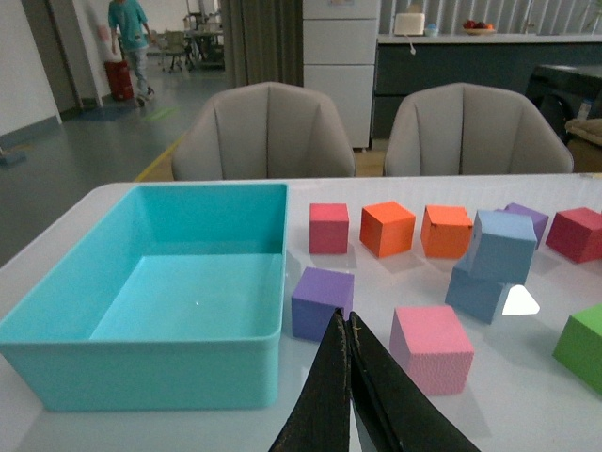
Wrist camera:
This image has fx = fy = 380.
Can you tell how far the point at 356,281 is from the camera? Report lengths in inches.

20.9 in

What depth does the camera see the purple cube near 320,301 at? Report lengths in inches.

15.6 in

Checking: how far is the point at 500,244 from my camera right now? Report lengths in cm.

40.0 cm

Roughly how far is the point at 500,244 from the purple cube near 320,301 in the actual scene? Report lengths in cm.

20.3 cm

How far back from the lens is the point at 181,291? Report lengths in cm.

51.0 cm

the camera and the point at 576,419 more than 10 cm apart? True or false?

True

